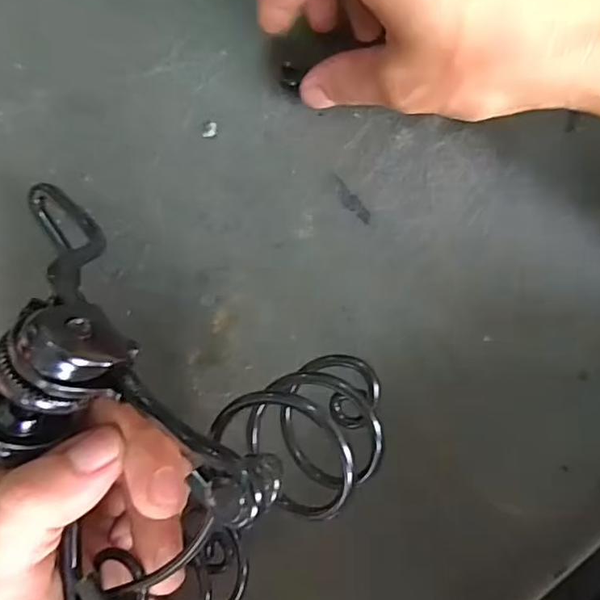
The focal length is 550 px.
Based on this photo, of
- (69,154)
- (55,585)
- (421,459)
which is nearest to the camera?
(55,585)

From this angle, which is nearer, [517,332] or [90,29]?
[517,332]

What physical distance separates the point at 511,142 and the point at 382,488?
0.587 ft

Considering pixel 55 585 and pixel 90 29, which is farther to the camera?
pixel 90 29

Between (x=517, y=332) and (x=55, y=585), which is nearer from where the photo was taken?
(x=55, y=585)

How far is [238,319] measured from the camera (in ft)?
0.881

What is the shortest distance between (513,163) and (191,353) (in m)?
0.181

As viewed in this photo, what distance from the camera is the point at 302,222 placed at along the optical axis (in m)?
0.269

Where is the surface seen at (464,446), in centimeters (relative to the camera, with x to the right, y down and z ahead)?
(7.9, 7.0, 25.0)

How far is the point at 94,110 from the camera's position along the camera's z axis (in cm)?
27.9

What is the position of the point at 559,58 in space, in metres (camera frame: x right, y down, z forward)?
(0.084, -0.078, 0.172)

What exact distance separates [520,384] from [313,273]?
0.372 ft

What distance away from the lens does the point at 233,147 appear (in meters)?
0.273

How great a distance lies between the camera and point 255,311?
0.268m

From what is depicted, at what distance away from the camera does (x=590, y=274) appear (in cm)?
25.5

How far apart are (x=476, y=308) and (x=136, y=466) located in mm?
163

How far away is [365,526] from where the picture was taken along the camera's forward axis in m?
0.250

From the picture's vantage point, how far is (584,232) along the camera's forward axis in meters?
0.257

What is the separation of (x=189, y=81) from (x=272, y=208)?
72 mm

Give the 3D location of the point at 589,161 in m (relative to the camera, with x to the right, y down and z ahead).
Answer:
(0.144, -0.069, 0.260)

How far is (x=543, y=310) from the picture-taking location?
0.835 feet

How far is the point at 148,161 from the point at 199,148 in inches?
0.95

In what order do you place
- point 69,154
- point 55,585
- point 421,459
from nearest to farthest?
point 55,585
point 421,459
point 69,154
